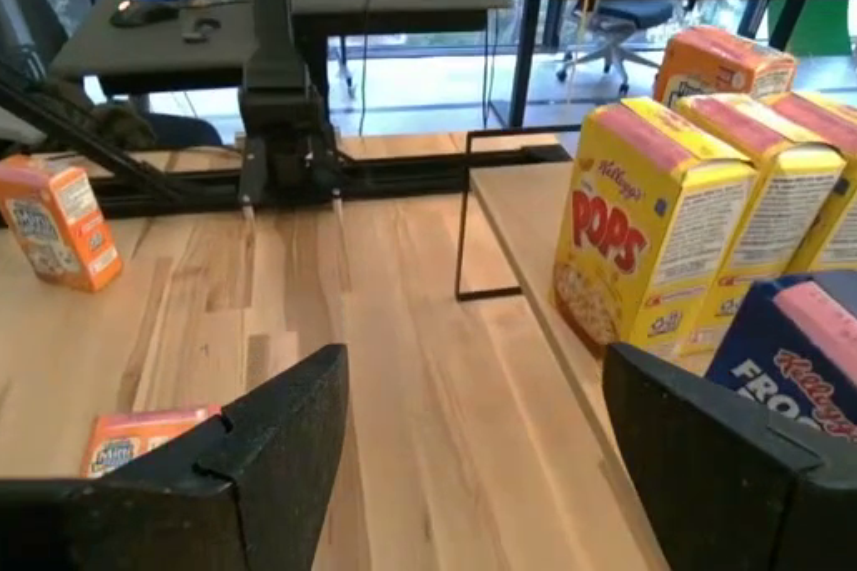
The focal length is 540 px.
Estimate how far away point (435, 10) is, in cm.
96.2
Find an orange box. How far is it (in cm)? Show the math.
Pixel: (42, 190)
Endpoints: (22, 155), (95, 289)
Apparent size = √((95 - 22)² + (289 - 155)²) = 153 px
Physical size ≈ 13.8 cm
Depth = focal length · physical size / apparent size = 540 · 13.8 / 153 = 48.7 cm
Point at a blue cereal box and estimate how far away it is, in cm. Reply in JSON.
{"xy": [832, 353], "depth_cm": 14.0}
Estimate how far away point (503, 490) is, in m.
0.395
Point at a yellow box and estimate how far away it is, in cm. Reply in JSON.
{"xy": [799, 163], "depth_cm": 22.8}
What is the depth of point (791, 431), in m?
0.067
